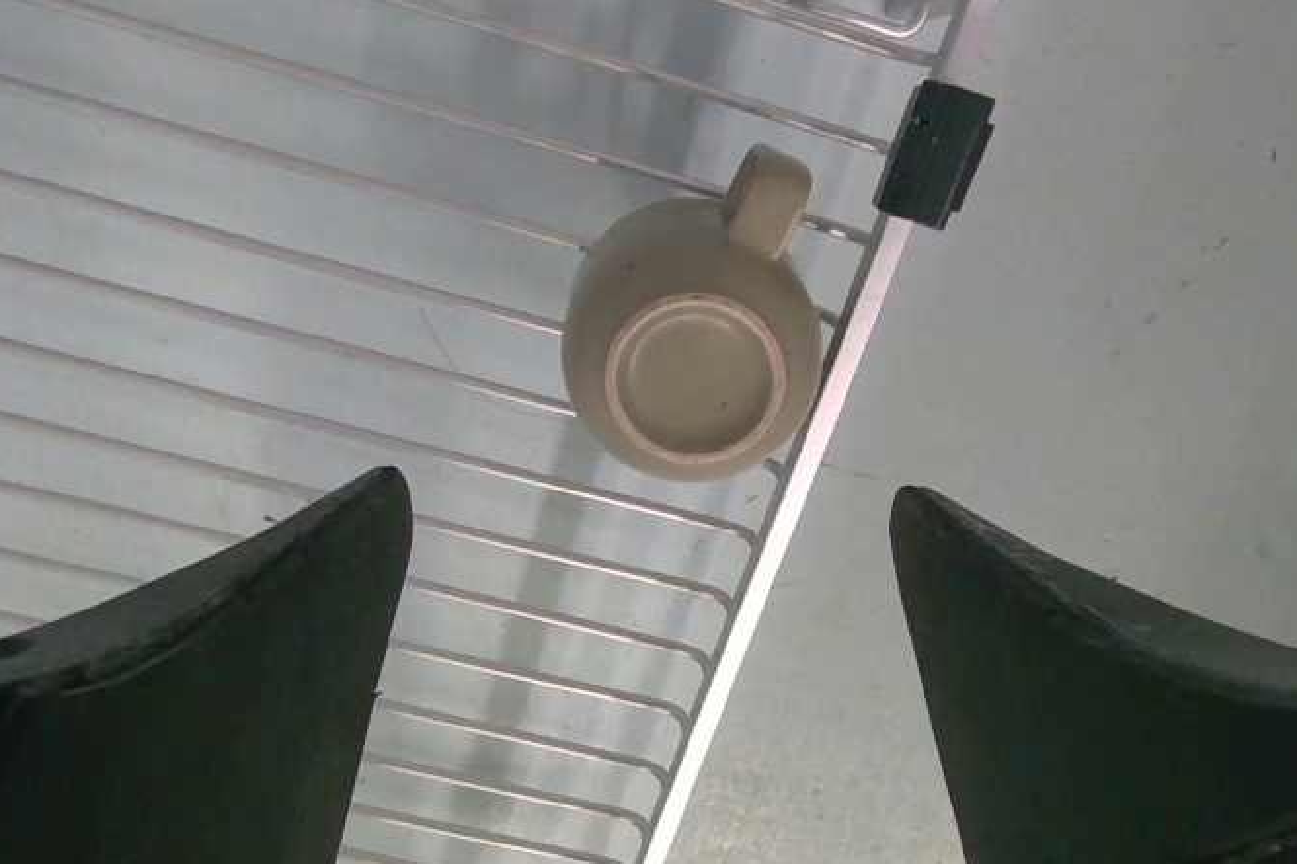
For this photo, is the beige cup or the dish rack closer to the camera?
Looks like the beige cup.
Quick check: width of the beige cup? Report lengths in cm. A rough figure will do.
About 6 centimeters.
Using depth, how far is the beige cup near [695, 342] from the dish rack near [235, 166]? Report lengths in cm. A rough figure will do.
Around 18 centimeters.
